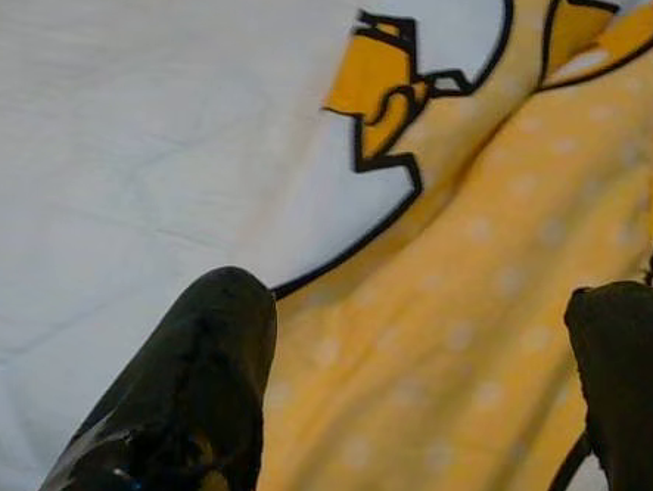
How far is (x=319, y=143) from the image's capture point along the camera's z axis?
265 mm

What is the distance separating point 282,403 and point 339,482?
0.122 ft

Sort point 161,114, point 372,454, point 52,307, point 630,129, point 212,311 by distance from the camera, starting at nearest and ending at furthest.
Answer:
point 212,311, point 372,454, point 630,129, point 52,307, point 161,114

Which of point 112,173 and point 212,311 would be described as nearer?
point 212,311

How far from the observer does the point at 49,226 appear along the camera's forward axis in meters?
0.340

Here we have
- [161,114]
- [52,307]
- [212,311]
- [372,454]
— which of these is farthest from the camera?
[161,114]

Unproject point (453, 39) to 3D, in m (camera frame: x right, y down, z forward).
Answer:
(0.061, -0.099, 0.283)

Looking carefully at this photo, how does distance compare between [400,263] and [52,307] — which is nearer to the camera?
[400,263]

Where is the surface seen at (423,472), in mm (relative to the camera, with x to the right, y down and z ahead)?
(33, 77, 201)

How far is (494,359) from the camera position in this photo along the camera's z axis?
21.0cm

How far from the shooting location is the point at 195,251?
0.309 metres

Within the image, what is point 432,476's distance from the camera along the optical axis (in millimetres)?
201

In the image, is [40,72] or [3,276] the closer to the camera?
[3,276]

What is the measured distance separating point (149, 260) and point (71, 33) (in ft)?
0.916

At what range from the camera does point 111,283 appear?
305 mm

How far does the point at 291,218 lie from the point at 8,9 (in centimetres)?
43.5

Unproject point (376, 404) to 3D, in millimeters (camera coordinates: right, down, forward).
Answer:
(18, 57, 213)

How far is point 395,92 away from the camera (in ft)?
0.899

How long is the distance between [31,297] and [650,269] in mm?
288

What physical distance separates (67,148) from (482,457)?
12.37 inches

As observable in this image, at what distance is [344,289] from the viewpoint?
0.240 m

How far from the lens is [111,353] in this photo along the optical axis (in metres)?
0.282

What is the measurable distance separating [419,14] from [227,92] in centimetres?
15.2
